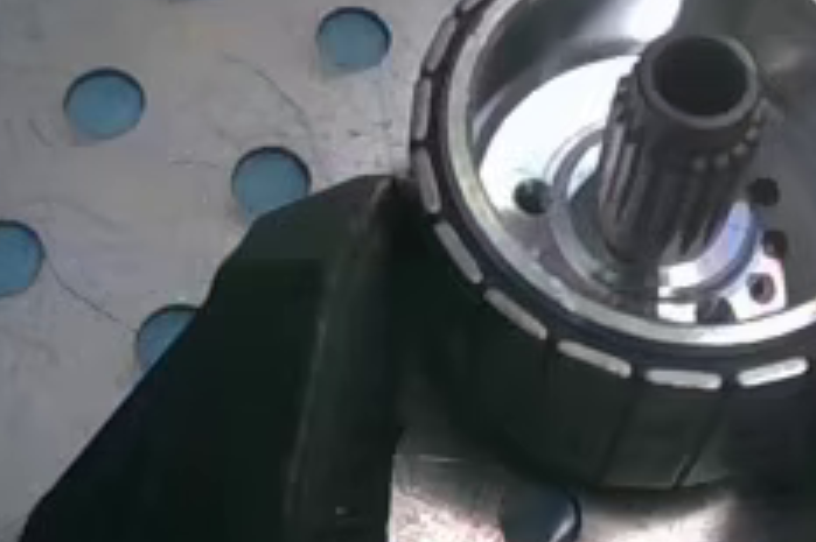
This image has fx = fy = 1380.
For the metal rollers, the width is eleven millimetres.
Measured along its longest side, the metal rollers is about nineteen millimetres.
